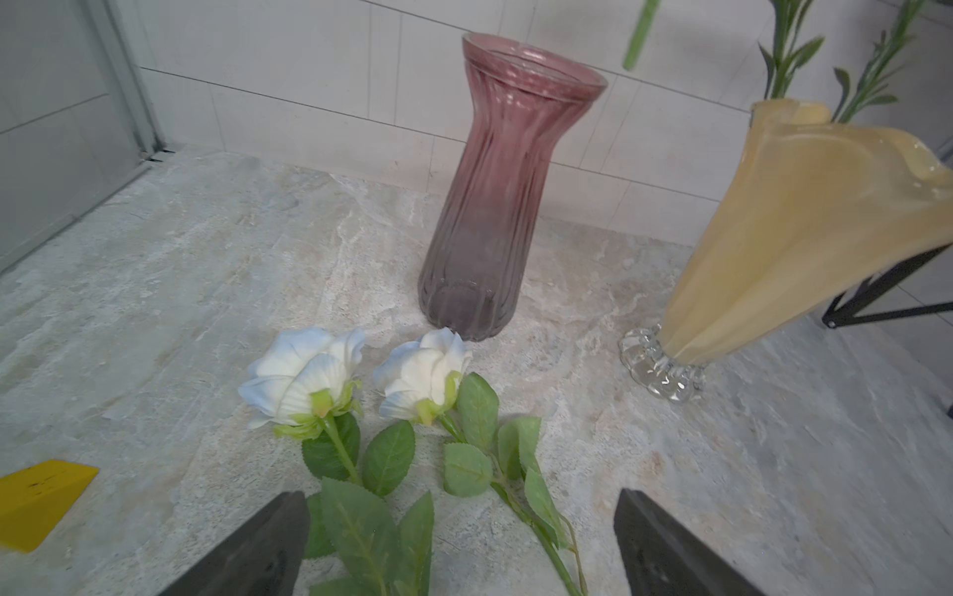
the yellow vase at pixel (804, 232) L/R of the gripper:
right
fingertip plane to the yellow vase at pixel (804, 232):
15.0 centimetres
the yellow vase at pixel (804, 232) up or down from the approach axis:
up
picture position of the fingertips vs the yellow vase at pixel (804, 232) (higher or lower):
lower
